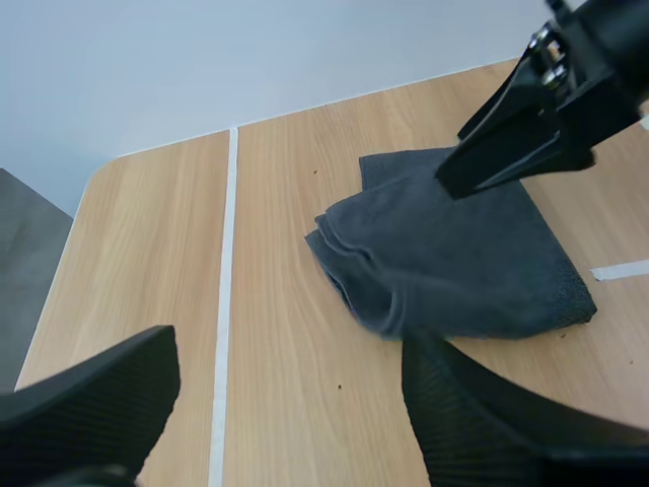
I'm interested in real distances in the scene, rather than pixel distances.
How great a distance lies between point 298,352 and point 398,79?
357 mm

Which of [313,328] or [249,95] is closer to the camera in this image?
[313,328]

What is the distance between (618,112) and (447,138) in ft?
0.922

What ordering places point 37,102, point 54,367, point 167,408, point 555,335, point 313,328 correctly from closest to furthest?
point 167,408 → point 555,335 → point 313,328 → point 54,367 → point 37,102

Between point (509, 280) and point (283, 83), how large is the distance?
347 millimetres

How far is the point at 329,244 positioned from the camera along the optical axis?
380 mm

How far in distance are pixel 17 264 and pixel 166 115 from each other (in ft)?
4.781

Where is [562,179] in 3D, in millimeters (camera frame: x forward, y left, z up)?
(378, -223, 60)

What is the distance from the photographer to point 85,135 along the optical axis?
51.9cm

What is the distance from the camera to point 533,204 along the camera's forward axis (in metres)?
0.356

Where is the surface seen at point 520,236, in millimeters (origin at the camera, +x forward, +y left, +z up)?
(342, -165, 3)

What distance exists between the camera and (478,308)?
12.42 inches

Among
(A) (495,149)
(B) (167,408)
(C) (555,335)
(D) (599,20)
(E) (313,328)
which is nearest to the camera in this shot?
(B) (167,408)

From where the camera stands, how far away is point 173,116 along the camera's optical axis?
1.668 feet

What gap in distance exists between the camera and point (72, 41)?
415mm

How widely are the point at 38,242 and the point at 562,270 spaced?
184.4cm

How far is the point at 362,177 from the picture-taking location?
0.422 meters

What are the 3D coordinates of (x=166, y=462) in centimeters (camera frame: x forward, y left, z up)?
(31.7, 13.4, -18.0)

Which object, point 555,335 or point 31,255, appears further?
point 31,255

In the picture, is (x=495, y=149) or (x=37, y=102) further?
(x=37, y=102)

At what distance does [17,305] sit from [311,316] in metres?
1.529

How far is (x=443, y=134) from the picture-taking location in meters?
0.443

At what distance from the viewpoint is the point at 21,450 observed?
63 millimetres
